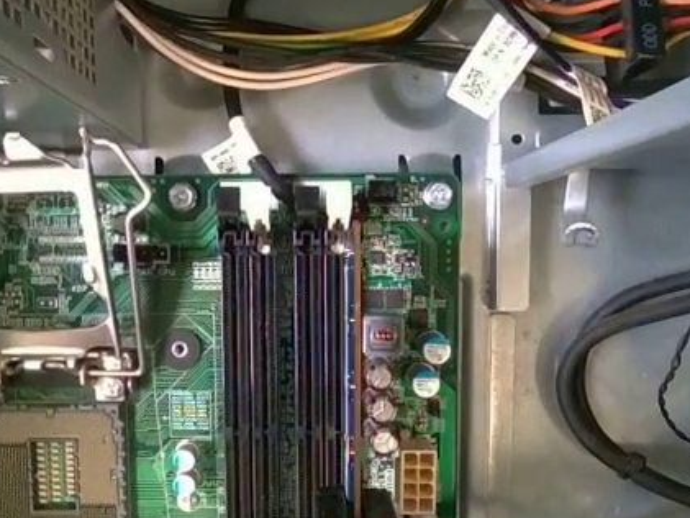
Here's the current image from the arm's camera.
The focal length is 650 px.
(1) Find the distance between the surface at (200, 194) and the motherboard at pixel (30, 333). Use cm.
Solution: Around 6.1 centimeters, point to point.
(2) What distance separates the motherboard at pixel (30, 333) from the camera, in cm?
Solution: Around 17.4 centimeters.
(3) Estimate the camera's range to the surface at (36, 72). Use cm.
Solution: Looks like 11.8 centimeters.
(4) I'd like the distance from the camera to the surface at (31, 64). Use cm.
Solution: That's 11.6 centimeters.
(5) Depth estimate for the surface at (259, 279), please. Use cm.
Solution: Roughly 17.8 centimeters.
